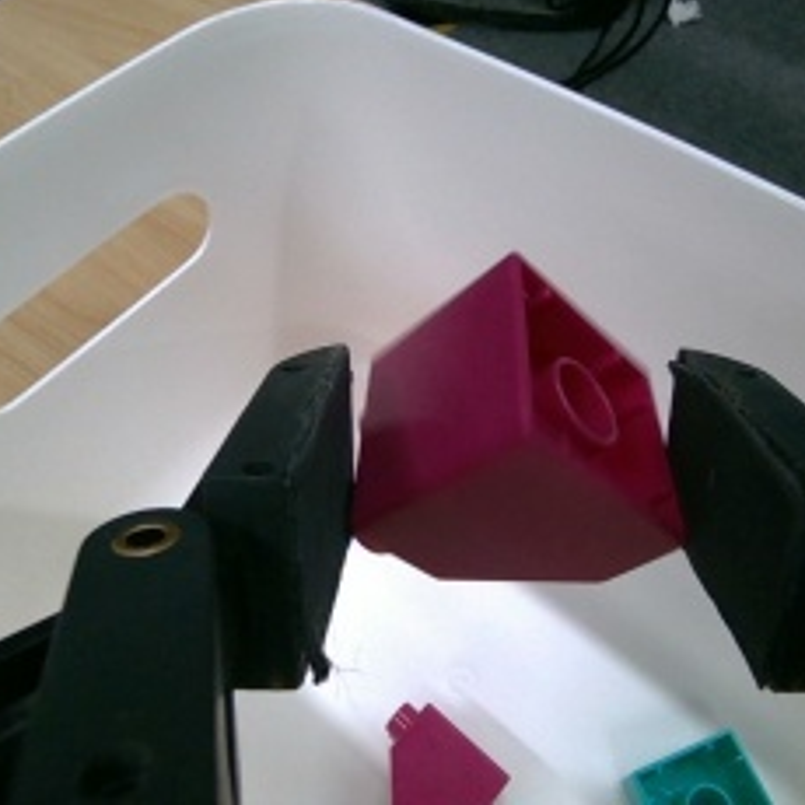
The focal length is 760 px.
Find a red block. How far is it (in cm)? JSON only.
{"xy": [442, 771], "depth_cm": 22.0}
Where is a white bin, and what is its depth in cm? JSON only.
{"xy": [386, 162], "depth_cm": 21.8}
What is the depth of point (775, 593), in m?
0.077
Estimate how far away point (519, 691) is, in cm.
23.9
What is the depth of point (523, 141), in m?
0.184
